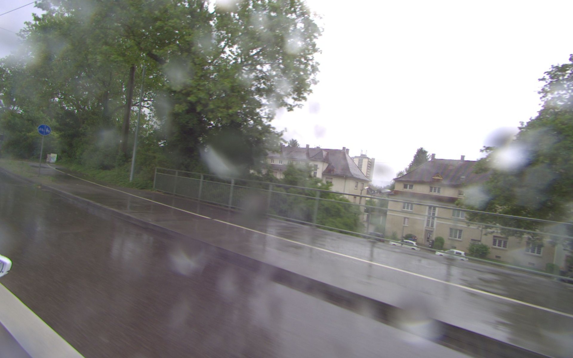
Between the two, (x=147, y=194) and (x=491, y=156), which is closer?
(x=147, y=194)

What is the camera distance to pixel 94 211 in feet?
30.6

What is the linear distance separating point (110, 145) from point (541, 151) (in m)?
32.2

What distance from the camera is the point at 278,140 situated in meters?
15.4

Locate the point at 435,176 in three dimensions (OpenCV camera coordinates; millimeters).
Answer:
(25203, -1684, 50321)

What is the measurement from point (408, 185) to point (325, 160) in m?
16.1

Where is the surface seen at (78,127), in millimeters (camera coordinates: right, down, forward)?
(-23733, -6459, 33419)

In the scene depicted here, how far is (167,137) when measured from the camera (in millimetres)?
15289

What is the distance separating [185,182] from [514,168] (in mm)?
23573

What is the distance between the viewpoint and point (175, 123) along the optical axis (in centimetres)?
1454

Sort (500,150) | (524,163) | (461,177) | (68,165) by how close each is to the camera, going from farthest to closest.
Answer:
(461,177)
(68,165)
(500,150)
(524,163)

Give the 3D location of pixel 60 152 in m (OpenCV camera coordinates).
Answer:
(-32.33, -4.71, 41.81)

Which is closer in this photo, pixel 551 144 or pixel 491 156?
pixel 551 144

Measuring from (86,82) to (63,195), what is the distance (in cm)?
1730

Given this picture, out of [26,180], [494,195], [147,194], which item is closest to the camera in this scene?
[147,194]

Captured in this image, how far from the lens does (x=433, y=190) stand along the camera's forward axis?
162 ft

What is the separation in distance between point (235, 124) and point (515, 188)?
23.0 meters

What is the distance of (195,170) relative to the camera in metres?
16.8

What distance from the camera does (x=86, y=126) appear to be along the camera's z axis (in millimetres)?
31149

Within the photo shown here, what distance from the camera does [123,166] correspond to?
2018cm

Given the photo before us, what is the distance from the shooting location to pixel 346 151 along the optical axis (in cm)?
6397

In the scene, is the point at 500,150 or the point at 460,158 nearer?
the point at 500,150

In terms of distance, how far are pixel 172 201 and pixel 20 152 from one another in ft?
143
